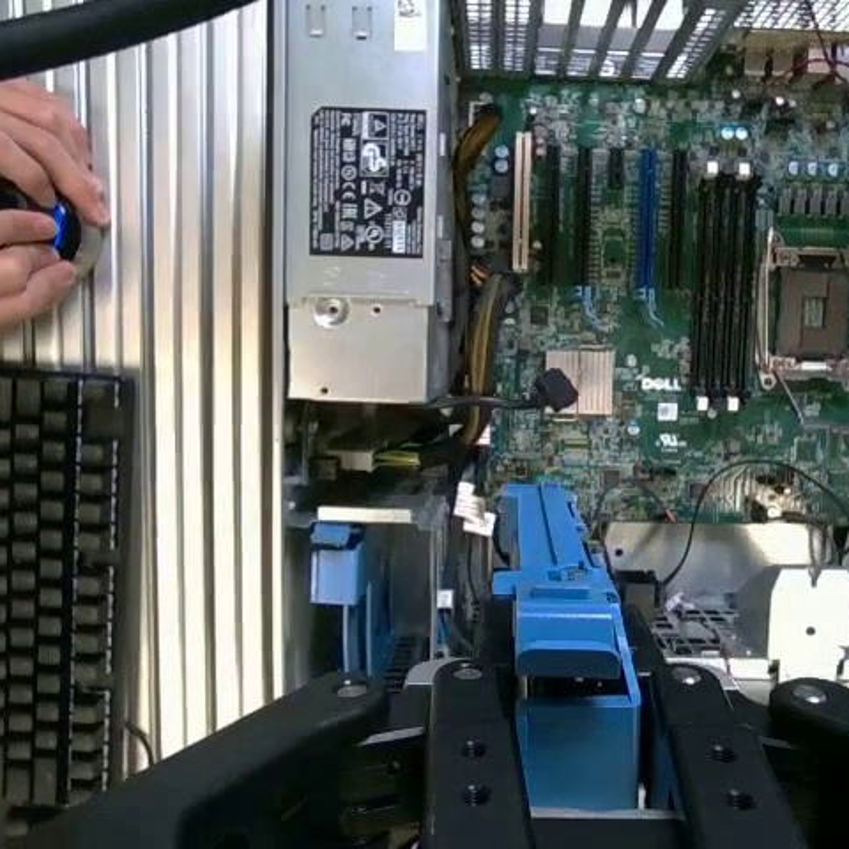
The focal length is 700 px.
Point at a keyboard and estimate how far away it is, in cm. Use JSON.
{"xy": [30, 566], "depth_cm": 45.6}
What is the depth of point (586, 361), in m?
0.455
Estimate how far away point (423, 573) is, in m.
0.453
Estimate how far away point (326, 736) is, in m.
0.092
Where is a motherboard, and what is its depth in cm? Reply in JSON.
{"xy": [703, 266], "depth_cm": 45.7}
